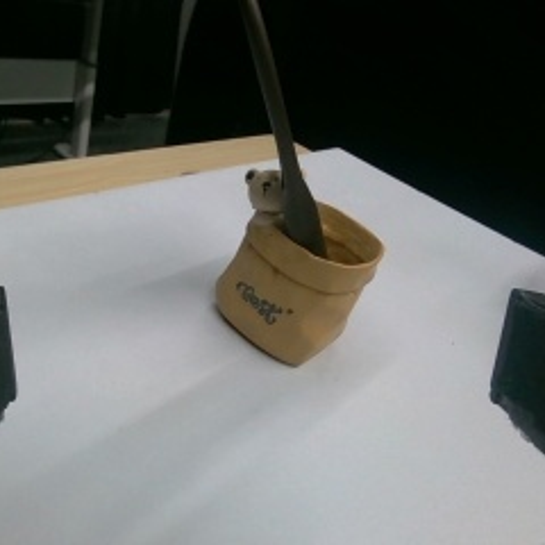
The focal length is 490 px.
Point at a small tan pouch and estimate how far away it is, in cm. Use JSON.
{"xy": [287, 291], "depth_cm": 27.3}
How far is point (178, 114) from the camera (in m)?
1.690
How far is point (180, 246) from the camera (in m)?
0.376
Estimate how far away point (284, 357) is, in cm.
29.4
